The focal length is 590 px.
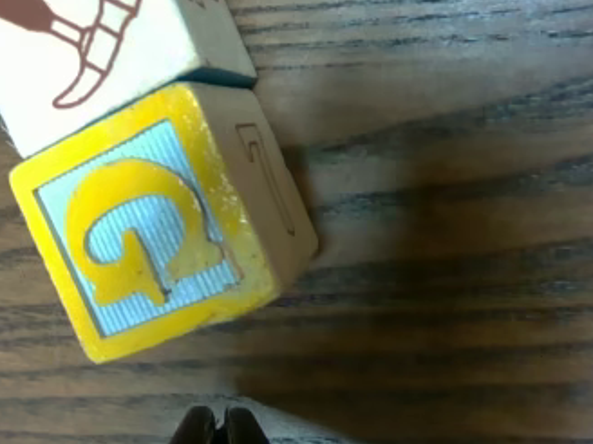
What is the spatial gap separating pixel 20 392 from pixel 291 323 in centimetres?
6.2

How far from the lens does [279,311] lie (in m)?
0.10

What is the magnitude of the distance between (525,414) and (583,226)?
32 millimetres

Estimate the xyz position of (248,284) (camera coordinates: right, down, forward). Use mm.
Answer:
(-6, 8, 72)

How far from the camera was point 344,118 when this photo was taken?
9.7 centimetres

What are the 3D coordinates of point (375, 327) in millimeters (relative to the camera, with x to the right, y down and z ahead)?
(13, 18, 102)

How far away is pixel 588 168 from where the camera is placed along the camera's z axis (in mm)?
92

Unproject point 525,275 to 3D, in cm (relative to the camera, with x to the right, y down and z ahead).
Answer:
(3.5, 0.8, 9.6)

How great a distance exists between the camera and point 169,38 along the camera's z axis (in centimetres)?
6.9

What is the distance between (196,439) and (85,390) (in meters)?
0.05

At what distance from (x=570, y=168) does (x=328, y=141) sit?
36 mm

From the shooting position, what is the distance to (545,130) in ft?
0.30

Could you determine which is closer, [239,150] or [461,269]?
[239,150]

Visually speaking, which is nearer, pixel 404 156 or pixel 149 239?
pixel 149 239

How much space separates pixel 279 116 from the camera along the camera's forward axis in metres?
0.10

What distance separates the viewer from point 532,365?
3.87 inches

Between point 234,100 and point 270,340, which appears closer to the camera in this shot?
point 234,100

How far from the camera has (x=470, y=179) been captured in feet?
0.31

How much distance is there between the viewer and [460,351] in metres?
0.10

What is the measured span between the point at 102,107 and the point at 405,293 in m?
0.06
